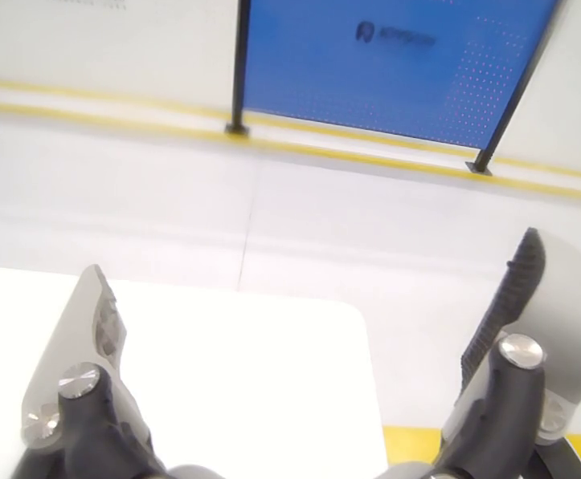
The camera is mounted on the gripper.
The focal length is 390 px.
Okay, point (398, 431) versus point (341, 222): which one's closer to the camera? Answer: Point (398, 431).
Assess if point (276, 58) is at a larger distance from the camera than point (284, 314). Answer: Yep.
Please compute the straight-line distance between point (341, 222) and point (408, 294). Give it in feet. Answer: About 1.4 feet.
